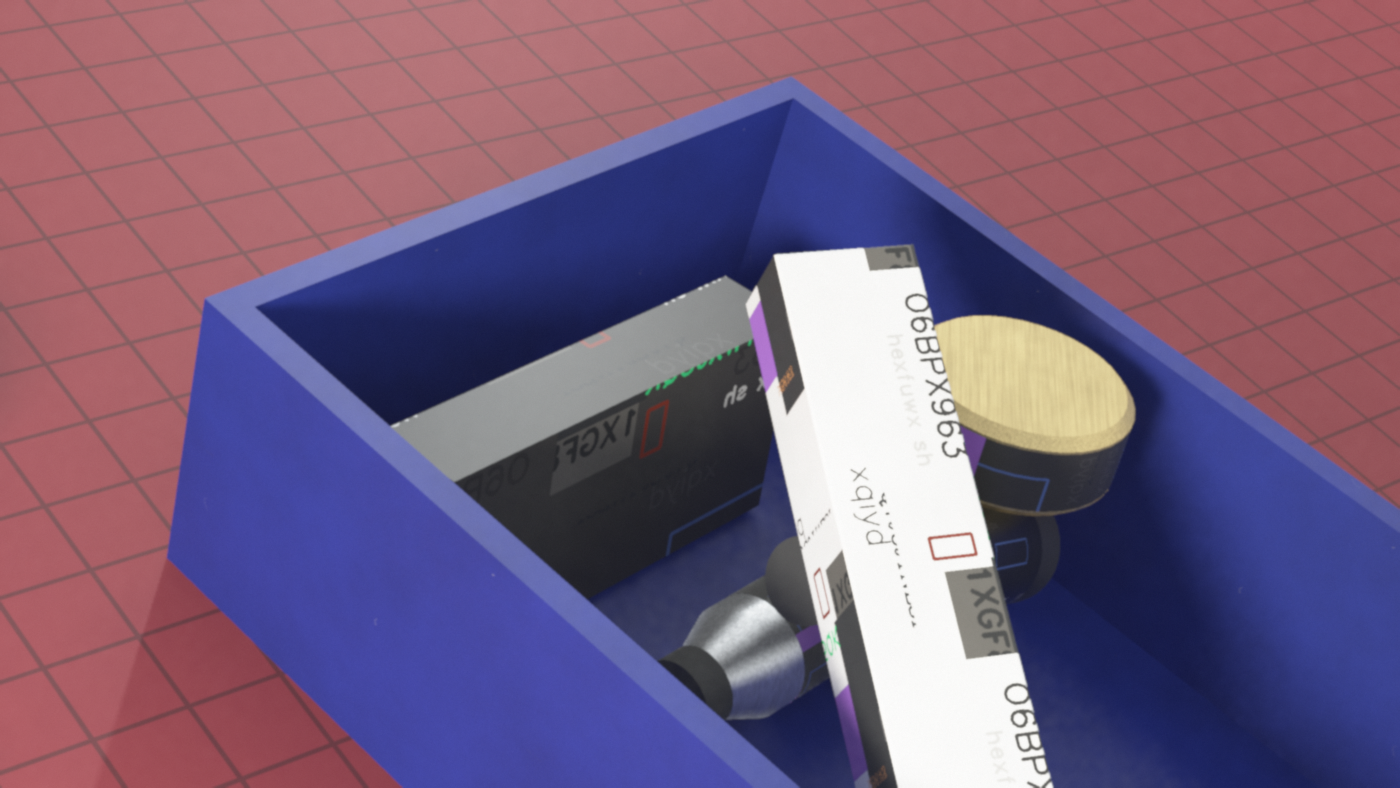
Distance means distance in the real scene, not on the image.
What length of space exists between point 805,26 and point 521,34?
0.530 ft

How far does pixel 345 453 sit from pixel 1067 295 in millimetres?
300

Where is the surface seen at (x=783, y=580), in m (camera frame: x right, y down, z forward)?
(0.028, 0.062, 0.823)

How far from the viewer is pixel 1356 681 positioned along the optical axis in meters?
0.914

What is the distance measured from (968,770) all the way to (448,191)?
0.456 m

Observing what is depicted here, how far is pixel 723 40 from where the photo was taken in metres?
1.268

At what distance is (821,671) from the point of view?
0.889m

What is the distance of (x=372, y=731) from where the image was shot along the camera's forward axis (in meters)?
0.839

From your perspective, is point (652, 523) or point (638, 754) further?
point (652, 523)

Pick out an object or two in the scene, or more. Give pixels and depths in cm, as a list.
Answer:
- box (616,439): 88.1 cm

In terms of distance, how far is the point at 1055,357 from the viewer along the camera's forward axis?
2.996ft

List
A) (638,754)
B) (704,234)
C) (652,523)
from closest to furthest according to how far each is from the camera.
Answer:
(638,754) < (652,523) < (704,234)

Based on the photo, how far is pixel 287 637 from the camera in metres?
0.856

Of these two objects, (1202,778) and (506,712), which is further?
(1202,778)

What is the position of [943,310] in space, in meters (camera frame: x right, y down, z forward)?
(0.097, -0.033, 0.990)

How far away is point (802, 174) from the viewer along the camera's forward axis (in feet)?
3.339

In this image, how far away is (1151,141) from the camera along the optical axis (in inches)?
50.92

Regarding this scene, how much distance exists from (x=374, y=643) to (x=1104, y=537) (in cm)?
30.8
